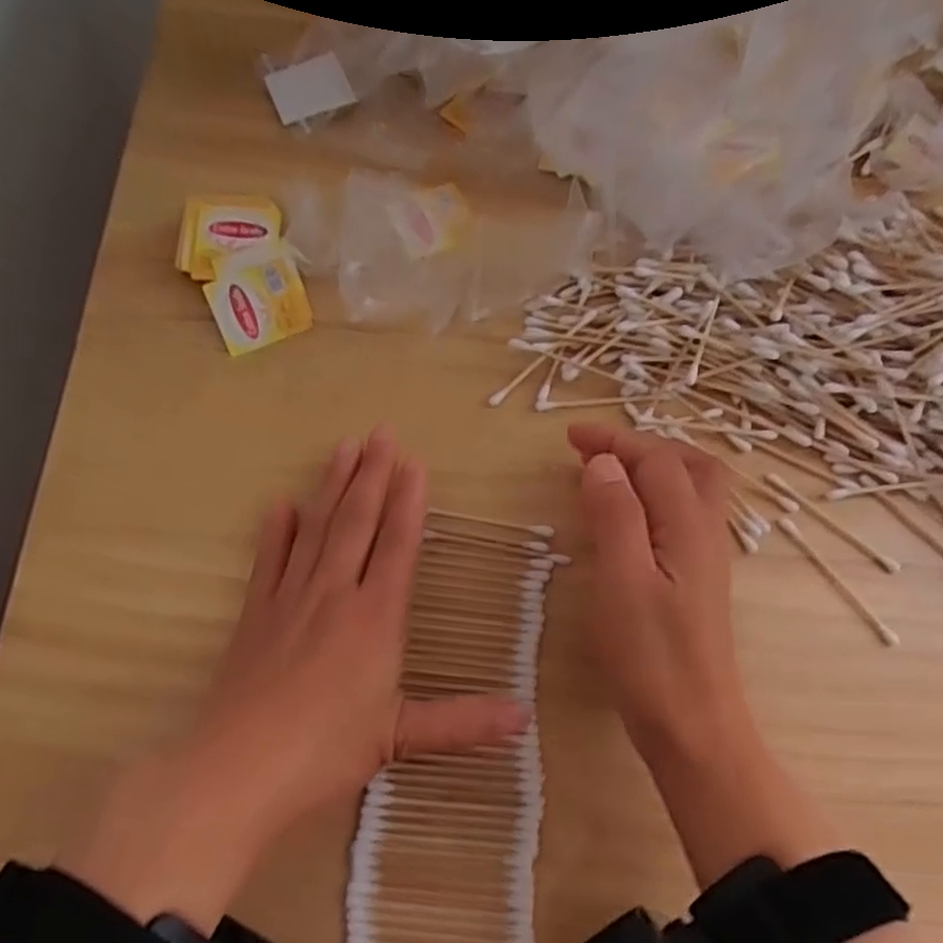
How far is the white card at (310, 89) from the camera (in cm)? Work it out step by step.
Edges: (272, 102), (346, 75)
True size: about 4.4 cm
Apparent size = sqrt((346 - 272)^2 + (102 - 75)^2) = 79 px
Focal length: about 760 px
Depth = focal length * true size / apparent size = 760 * 4.4 / 79 = 42.3 cm
